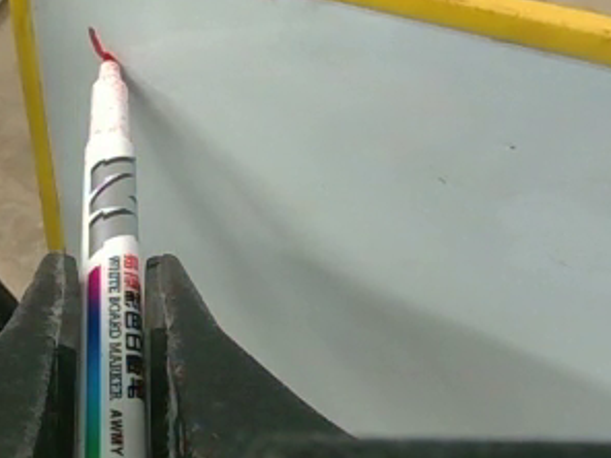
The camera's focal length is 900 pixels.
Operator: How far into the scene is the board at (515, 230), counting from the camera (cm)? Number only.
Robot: 17.7
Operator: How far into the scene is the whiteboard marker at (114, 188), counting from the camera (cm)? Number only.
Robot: 15.4
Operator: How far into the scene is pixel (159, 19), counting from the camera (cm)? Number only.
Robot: 18.4
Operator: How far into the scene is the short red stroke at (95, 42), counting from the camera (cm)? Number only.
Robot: 19.4
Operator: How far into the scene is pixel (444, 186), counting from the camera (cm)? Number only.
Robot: 17.9
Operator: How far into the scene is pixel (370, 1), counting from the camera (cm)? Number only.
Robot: 16.4
